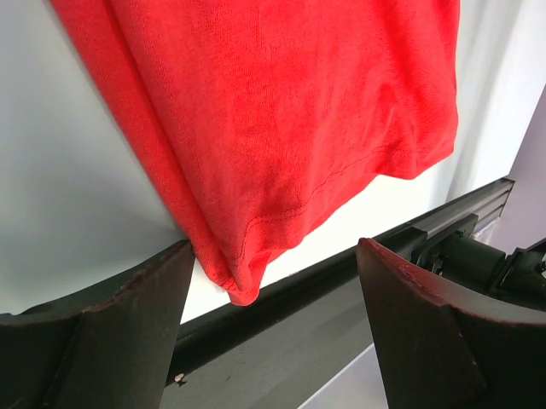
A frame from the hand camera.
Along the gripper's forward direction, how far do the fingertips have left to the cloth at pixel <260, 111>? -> 4.1 centimeters more.
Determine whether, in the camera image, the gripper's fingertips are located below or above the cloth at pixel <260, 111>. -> The gripper's fingertips appear below the cloth at pixel <260, 111> in the camera image.
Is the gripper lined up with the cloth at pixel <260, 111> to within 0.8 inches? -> no
